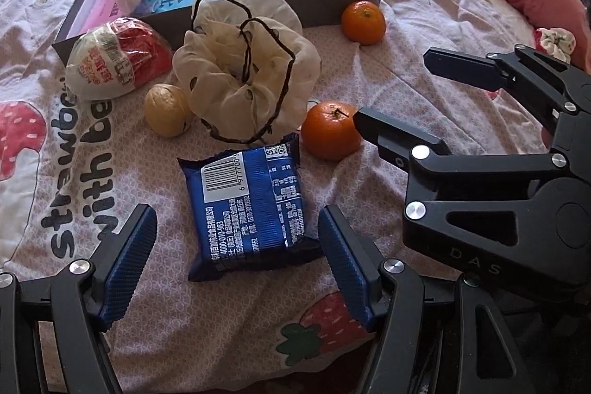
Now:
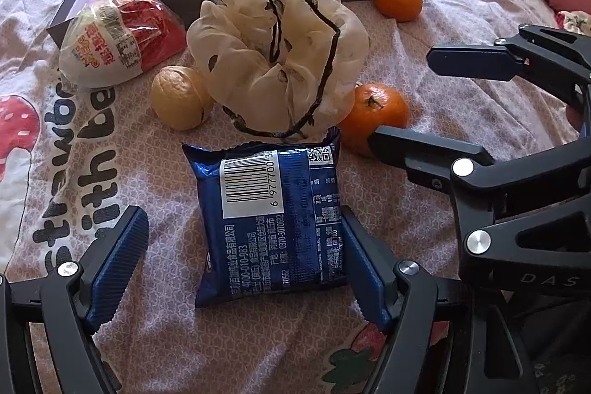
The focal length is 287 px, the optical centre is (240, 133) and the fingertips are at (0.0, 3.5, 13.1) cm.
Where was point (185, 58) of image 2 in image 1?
[170, 77]
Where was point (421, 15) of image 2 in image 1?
[385, 38]
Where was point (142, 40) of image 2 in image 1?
[136, 62]
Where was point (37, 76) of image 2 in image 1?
[42, 85]
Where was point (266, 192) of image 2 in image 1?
[235, 180]
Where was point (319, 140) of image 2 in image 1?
[277, 143]
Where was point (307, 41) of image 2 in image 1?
[271, 65]
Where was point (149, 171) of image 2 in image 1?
[139, 171]
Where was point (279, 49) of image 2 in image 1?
[249, 71]
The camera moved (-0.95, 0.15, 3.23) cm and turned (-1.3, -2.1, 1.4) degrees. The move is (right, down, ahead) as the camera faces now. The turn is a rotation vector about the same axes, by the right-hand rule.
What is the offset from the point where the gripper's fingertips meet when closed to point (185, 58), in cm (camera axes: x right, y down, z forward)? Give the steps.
In image 1: (170, 77)
Lens distortion: too large to triangulate
Depth by eye ≈ 17.1 cm
Right of the camera ≈ -3.4 cm
Down from the camera ≈ -4.7 cm
Offset = (right, down, depth) − fingertips = (-3.4, -4.7, 17.1) − (0.0, 3.5, 13.1) = (-3.4, -8.2, 4.0) cm
Would the fingertips close on that exact spot? no
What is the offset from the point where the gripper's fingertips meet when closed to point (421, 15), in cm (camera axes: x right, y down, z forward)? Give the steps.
In image 1: (385, 38)
Lens distortion: too large to triangulate
Depth by eye ≈ 18.4 cm
Right of the camera ≈ 14.7 cm
Down from the camera ≈ -9.6 cm
Offset = (right, down, depth) − fingertips = (14.7, -9.6, 18.4) − (0.0, 3.5, 13.1) = (14.7, -13.1, 5.3) cm
Would the fingertips close on that exact spot? no
